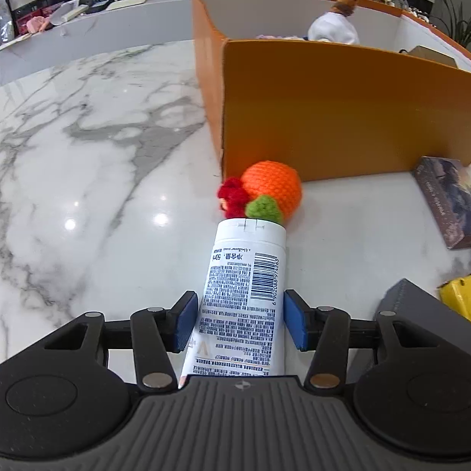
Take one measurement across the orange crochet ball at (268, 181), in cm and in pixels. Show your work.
Actual size ≈ 3.9 cm
Edges: (247, 169), (300, 200)
Size in the image = √((300 - 247)² + (200 - 169)²) = 61 px
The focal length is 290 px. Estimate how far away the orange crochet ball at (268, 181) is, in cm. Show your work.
Distance = focal length · actual size / size in the image = 290 · 3.9 / 61 = 18.5 cm
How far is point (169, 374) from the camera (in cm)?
6.3
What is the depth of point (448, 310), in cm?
13.0
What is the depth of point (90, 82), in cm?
31.6
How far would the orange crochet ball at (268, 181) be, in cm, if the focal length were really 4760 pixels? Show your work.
Distance = focal length · actual size / size in the image = 4760 · 3.9 / 61 = 304.3 cm
